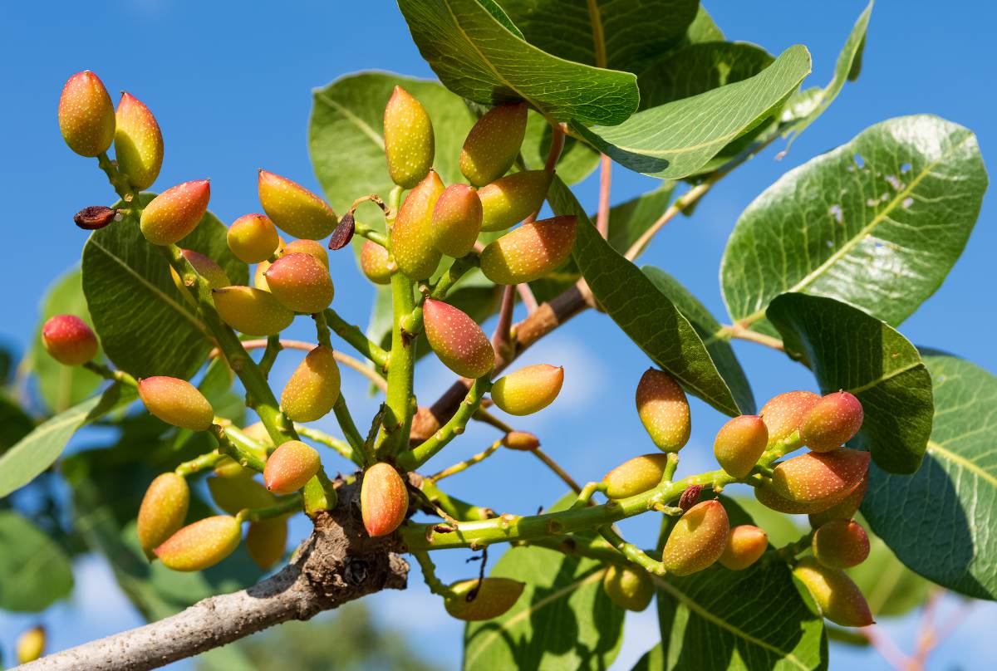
What's the physical length of the red-tinged pistachio at pixel (417, 229)?
approx. 2.0 cm
open gripper how much for the green leaf at pixel (861, 222)?
approx. 4.0 cm
Which has the lower depth value, the red-tinged pistachio at pixel (417, 229) or the green leaf at pixel (861, 222)?
the red-tinged pistachio
How far are the red-tinged pistachio at pixel (417, 229) and the green leaf at pixel (861, 222) from each other?
approx. 12.1 cm
